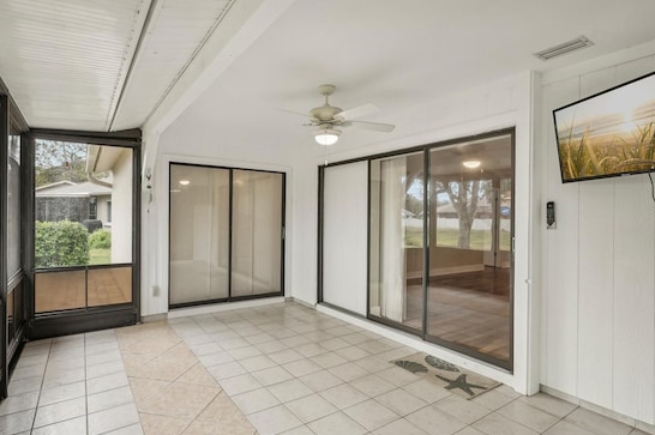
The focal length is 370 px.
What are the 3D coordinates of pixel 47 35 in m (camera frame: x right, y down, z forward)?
(-1.59, -1.03, 2.00)

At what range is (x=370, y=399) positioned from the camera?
3.05m

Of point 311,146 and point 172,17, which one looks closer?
point 172,17

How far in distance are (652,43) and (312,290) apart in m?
4.75

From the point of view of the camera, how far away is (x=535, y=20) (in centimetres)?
234

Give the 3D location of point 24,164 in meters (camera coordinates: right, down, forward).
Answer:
(-3.47, -0.60, 4.08)

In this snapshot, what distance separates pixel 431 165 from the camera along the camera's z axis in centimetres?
414

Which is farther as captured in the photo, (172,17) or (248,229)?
(248,229)

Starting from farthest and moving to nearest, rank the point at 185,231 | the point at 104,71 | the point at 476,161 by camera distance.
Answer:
the point at 185,231
the point at 476,161
the point at 104,71

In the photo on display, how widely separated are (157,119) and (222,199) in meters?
2.20

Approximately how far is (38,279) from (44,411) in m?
2.11

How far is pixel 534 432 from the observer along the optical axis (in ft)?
8.77

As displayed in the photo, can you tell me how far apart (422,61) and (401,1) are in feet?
2.94

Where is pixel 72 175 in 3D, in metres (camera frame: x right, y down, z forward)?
(-3.14, -0.52, 4.42)

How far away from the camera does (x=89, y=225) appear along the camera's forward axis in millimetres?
4523

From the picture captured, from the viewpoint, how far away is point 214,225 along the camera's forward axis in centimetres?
563

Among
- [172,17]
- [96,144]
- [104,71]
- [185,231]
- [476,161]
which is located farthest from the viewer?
[185,231]

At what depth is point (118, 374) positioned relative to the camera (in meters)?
3.35

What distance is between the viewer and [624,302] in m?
2.82

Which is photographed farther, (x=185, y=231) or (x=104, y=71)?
(x=185, y=231)

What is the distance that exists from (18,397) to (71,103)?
2521 millimetres

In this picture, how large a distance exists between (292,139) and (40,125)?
313cm

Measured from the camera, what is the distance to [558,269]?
316cm
